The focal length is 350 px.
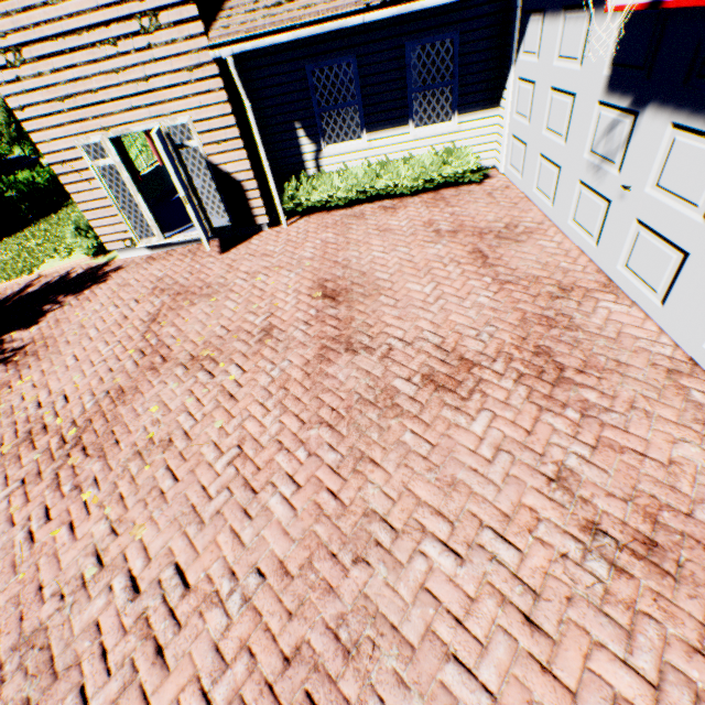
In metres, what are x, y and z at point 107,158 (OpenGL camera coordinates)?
(-5.29, 4.19, -7.60)

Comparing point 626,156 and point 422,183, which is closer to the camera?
point 626,156

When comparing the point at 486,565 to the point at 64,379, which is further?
the point at 64,379

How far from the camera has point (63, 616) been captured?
115 inches

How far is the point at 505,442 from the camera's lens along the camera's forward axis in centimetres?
328

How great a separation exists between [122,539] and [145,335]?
3.57m

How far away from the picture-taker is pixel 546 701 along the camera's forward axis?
2055 millimetres

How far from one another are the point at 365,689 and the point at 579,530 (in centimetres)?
186

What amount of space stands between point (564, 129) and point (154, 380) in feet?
23.0

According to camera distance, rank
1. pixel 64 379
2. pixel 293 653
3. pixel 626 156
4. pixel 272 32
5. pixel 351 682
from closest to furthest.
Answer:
pixel 351 682
pixel 293 653
pixel 626 156
pixel 64 379
pixel 272 32

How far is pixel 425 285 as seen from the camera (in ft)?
17.7

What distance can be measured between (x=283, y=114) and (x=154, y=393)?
657 centimetres

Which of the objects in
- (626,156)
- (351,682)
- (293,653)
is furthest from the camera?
(626,156)

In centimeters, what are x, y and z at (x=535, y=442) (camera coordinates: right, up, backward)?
(168, -82, -323)

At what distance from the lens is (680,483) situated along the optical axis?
2.75 meters

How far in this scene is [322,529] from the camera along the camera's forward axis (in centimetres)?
302

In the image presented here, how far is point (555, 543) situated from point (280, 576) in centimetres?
213

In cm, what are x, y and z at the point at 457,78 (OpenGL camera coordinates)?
(215, 561, -722)

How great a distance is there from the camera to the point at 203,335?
559cm

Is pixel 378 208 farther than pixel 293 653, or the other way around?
pixel 378 208

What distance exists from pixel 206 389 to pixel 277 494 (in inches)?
76.9

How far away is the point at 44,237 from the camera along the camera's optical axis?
43.5 feet

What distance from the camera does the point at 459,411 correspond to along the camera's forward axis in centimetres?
363
